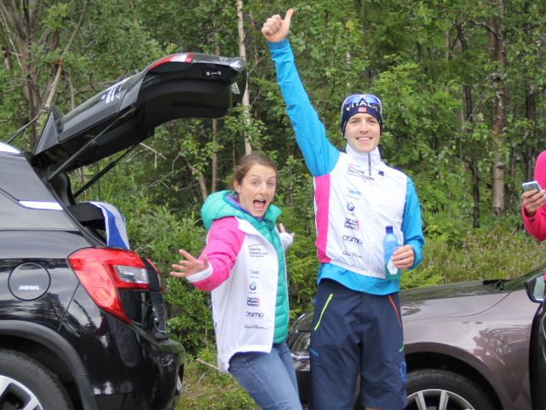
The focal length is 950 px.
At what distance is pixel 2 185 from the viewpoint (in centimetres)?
476

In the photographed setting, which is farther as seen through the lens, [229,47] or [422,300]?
[229,47]

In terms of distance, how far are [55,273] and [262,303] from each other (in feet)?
3.36

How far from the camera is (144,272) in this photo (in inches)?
192

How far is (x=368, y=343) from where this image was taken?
15.3ft

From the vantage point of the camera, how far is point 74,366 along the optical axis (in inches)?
178

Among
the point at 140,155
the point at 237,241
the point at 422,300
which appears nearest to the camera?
the point at 237,241

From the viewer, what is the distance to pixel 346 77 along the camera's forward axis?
12.5 metres

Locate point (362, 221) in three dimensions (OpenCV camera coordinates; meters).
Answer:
(0.44, 0.08, 4.63)

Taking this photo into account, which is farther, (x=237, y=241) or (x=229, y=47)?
(x=229, y=47)

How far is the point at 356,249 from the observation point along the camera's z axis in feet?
15.1

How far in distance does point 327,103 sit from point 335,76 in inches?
19.4

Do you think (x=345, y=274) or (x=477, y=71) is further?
(x=477, y=71)

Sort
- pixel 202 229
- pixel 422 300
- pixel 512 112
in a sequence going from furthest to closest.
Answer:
pixel 512 112 → pixel 202 229 → pixel 422 300

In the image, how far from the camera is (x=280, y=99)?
13635 mm

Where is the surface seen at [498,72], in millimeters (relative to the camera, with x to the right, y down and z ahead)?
(3640, -2136, 15309)

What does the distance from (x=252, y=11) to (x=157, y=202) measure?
351cm

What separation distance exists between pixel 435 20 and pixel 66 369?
1176 cm

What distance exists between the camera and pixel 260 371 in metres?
4.35

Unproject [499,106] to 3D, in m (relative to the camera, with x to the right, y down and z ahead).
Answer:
(3.78, -1.63, 15.77)

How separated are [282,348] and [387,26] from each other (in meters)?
11.3

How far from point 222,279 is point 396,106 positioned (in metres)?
8.90

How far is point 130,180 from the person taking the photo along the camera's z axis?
1128 centimetres
